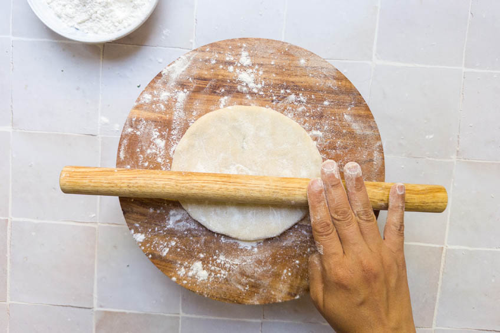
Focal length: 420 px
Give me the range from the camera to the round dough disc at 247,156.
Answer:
~43.2 centimeters
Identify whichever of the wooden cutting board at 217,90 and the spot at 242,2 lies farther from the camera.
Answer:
the spot at 242,2
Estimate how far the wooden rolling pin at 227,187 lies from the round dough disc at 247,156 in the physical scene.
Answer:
~4.8 centimeters
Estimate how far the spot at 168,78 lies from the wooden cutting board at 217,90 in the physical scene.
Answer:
~5.3 centimeters
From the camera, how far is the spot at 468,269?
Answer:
~53.8 centimeters
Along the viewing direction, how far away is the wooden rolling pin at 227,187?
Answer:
~40.1 centimeters
